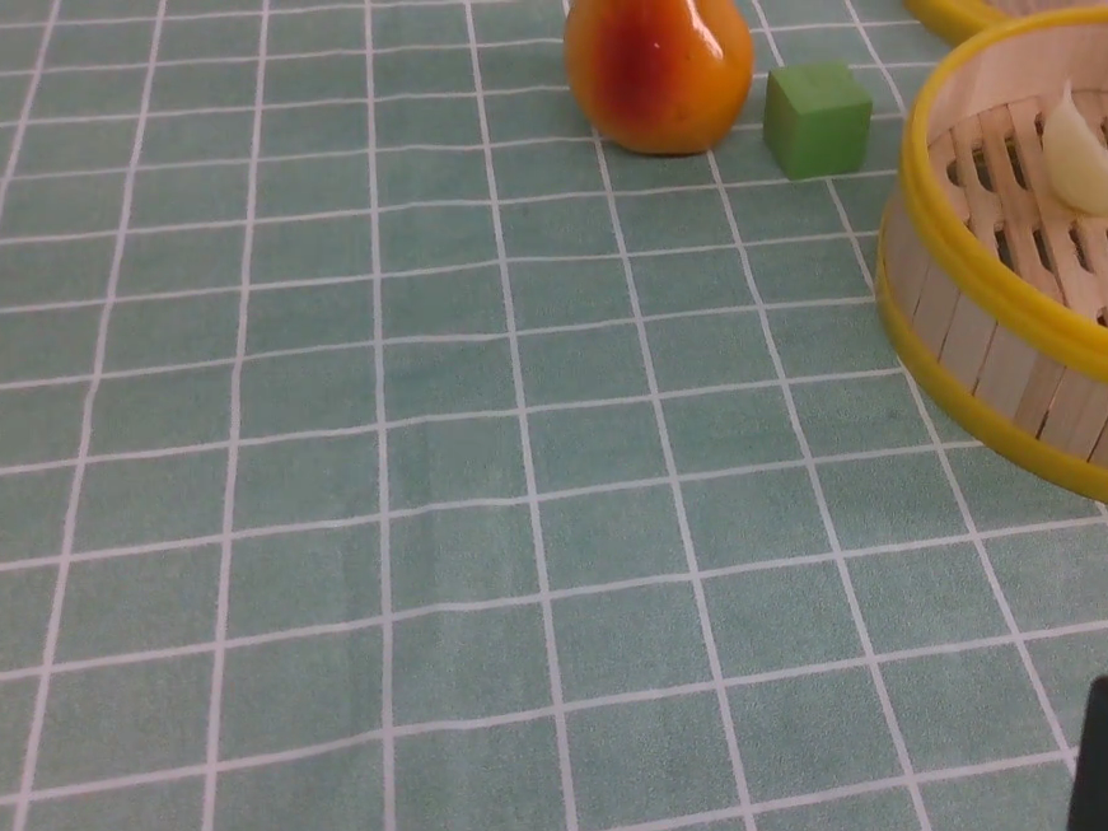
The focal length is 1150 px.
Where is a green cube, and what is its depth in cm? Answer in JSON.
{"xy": [818, 103], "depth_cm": 48.1}
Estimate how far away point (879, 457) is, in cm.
40.1
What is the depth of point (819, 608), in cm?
36.1
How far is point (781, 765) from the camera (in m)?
0.327
